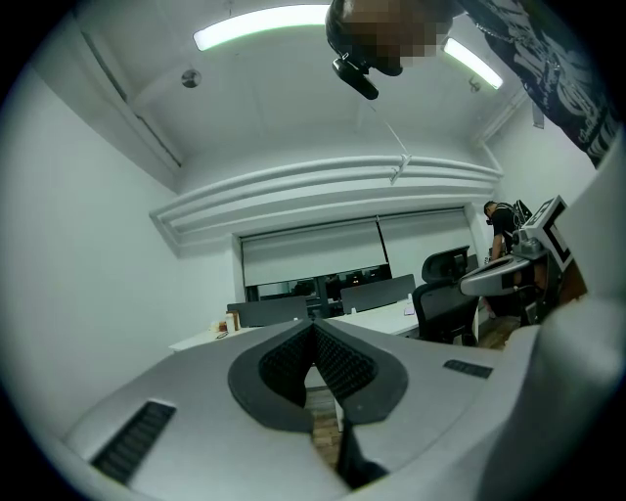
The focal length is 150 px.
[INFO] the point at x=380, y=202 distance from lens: 164 cm
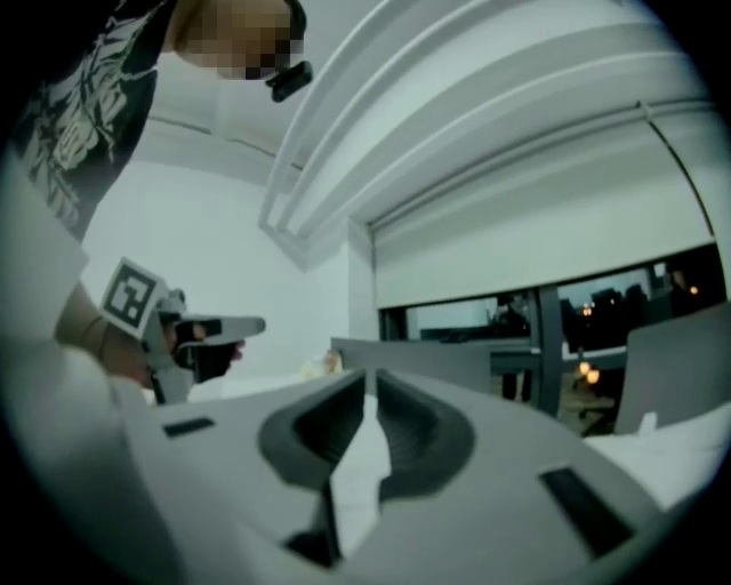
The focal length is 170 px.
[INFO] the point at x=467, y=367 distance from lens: 41 cm
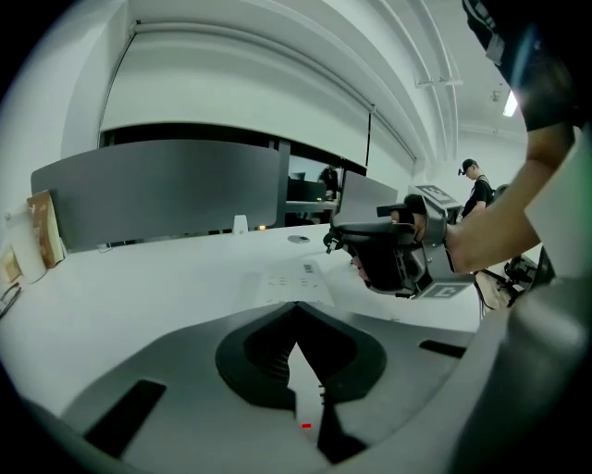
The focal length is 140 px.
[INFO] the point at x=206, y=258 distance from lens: 25 cm
